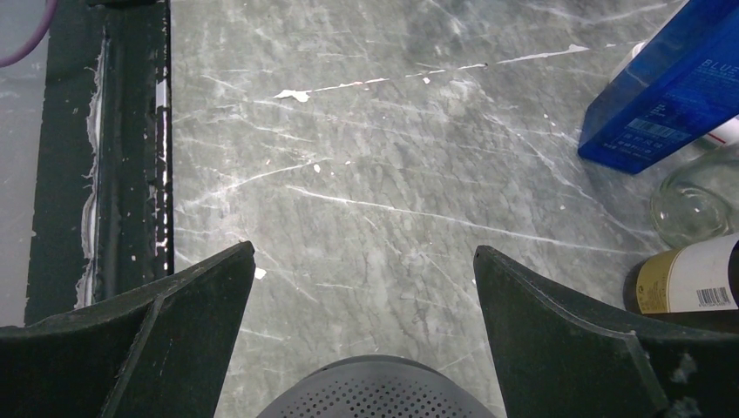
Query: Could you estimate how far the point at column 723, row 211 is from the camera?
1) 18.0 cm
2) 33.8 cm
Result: 2) 33.8 cm
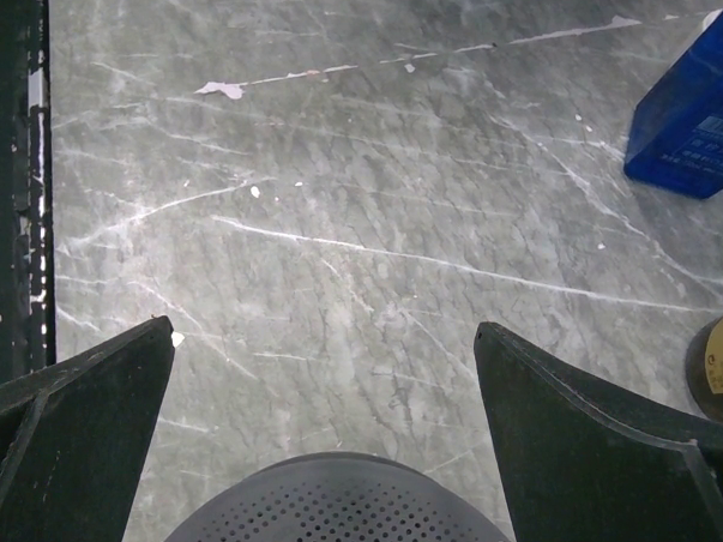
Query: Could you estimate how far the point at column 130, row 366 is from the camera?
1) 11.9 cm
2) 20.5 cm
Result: 1) 11.9 cm
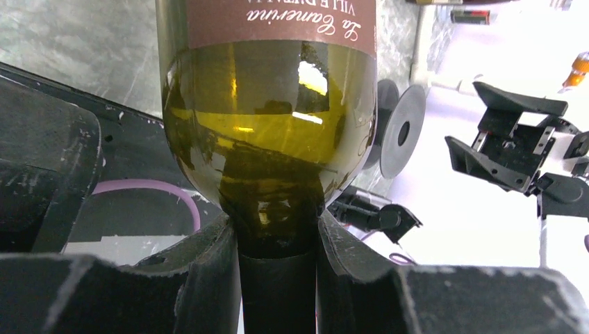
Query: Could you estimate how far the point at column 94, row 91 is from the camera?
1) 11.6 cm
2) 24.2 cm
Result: 2) 24.2 cm
